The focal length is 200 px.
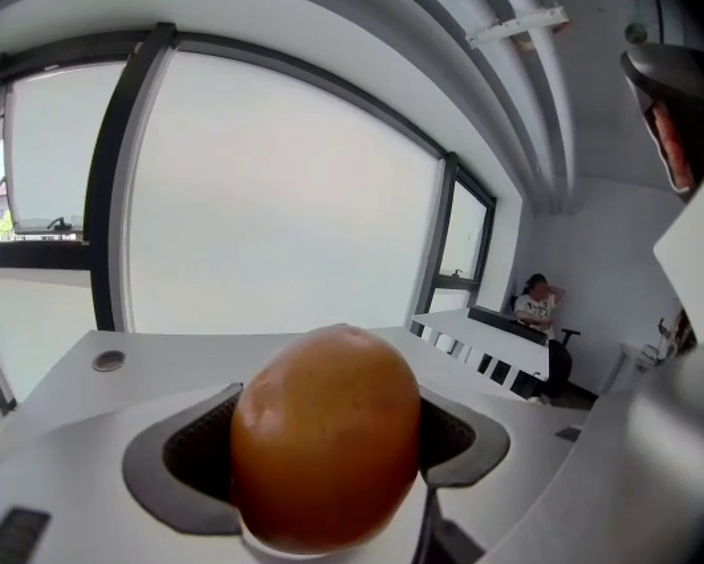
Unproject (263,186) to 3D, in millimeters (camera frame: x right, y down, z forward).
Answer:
(-330, -369, 676)

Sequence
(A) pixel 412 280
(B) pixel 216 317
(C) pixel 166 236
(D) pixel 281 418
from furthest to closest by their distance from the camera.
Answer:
(A) pixel 412 280, (B) pixel 216 317, (C) pixel 166 236, (D) pixel 281 418

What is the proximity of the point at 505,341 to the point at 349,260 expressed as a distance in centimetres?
85.1

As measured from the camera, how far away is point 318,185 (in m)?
0.806

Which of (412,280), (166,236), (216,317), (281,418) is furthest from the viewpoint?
(412,280)

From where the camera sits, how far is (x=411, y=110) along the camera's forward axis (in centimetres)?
83.0

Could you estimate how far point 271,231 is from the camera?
73.8 cm

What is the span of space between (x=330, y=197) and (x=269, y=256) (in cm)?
37.9

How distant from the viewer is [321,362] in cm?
6.8

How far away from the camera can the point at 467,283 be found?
1.724m

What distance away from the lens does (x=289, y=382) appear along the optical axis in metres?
0.063

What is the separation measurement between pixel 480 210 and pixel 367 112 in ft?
4.568

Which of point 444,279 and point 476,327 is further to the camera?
point 444,279

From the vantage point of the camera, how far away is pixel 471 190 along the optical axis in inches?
56.54

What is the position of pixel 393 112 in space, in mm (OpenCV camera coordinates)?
(231, -863, 851)

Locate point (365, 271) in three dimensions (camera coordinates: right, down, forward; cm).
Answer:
(7.2, -5.7, 108.6)

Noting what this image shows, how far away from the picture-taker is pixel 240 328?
0.755m

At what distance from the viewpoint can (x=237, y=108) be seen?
1.745 feet

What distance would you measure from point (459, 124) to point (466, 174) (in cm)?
54.6

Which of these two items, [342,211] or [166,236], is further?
[342,211]

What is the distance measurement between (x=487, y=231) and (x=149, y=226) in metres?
2.416

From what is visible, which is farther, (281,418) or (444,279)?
(444,279)

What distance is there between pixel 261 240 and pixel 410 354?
0.656m
